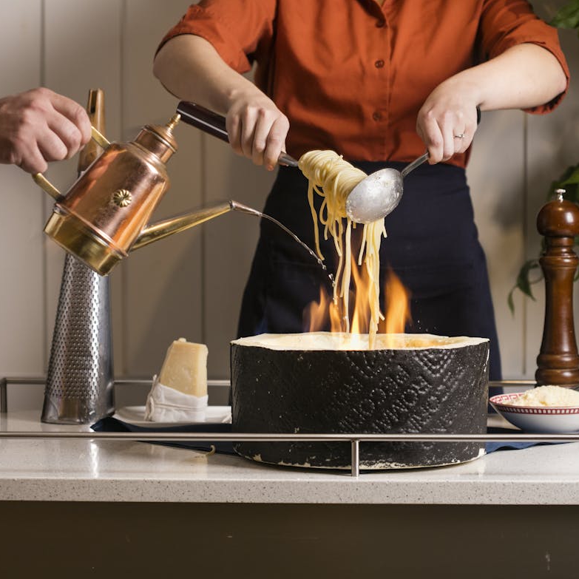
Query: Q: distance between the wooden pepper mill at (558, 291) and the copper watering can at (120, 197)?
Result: About 2 feet.
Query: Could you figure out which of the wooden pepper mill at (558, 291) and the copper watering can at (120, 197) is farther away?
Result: My answer is the wooden pepper mill.
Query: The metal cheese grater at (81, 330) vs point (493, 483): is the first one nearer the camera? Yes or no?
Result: no
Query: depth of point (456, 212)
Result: 8 feet from the camera.
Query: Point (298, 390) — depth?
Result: Depth: 6 feet.
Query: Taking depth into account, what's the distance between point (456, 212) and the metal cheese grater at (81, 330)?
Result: ~2 feet
